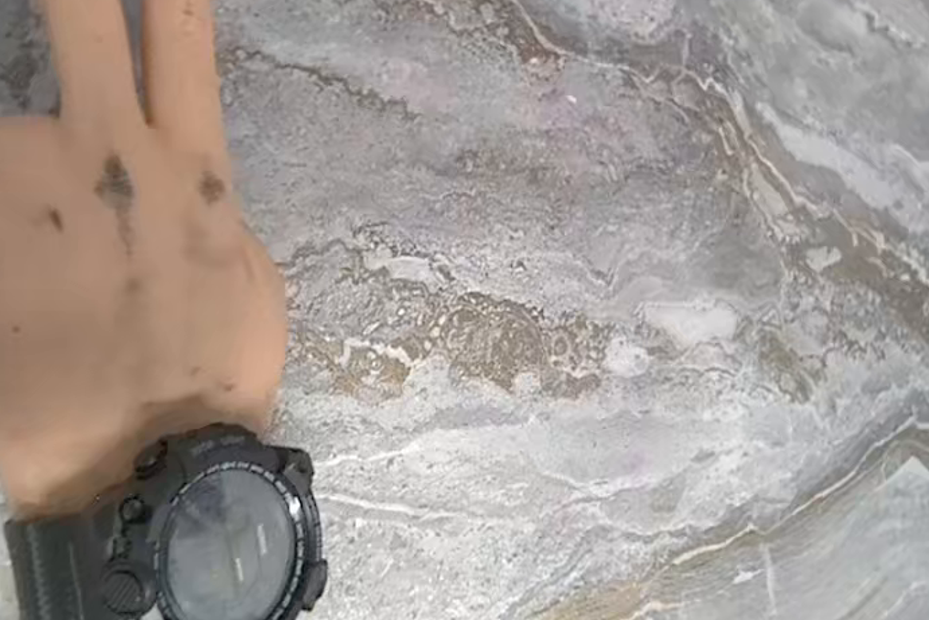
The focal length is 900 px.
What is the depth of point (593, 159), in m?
0.297
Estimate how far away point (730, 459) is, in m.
0.318
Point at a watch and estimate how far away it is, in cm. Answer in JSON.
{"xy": [176, 577], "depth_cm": 19.2}
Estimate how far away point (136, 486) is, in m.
0.195
